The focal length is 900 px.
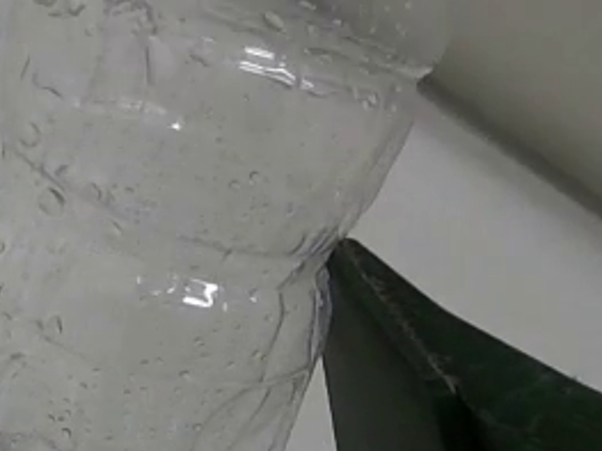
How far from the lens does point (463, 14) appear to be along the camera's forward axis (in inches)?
28.60

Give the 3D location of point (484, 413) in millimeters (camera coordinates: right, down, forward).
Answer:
(15, 16, 81)

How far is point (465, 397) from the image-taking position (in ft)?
0.282

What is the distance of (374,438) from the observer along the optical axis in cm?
11.3

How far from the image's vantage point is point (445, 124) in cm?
79.4

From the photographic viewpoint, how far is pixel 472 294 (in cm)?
76.7

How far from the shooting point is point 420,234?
0.743m

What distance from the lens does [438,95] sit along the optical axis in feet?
2.622

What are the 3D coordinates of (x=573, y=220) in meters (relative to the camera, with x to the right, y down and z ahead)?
(0.247, -0.006, 0.875)

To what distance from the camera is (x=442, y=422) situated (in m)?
0.084

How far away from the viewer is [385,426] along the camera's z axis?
0.106 metres

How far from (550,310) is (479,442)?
2.546 feet

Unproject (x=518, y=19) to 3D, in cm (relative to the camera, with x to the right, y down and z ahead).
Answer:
(16.6, -16.0, 71.8)
